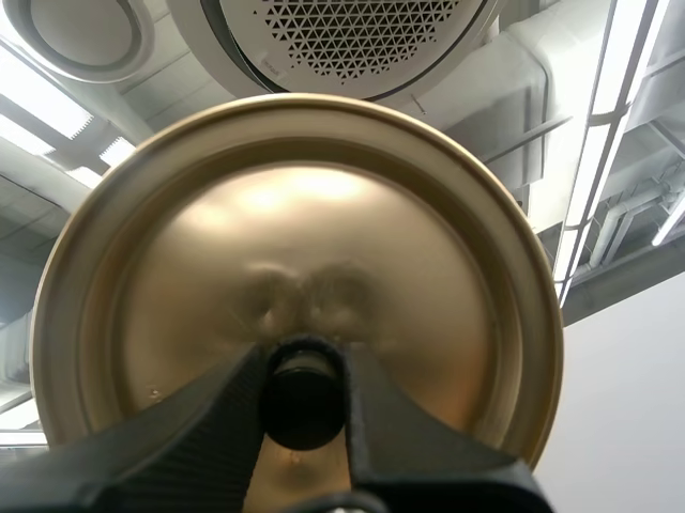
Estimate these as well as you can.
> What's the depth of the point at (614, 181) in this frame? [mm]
4493 mm
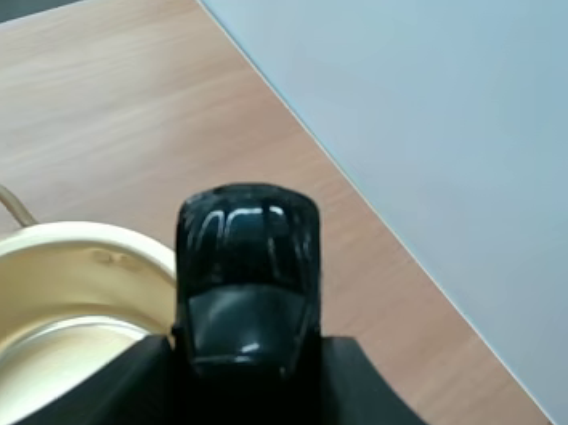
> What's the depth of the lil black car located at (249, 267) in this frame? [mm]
113 mm
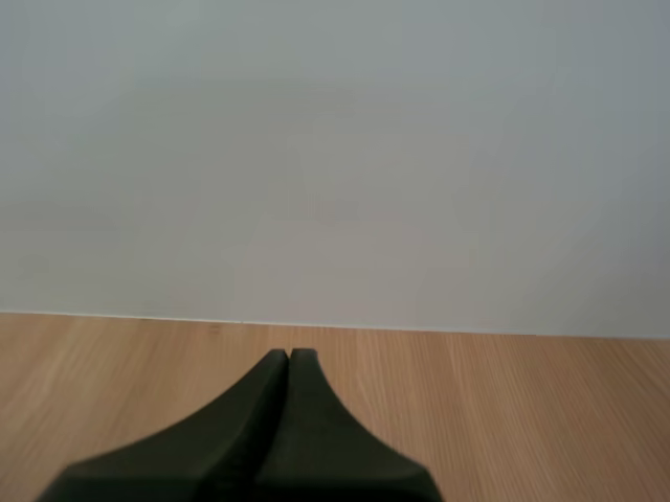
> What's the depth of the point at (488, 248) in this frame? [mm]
328 mm
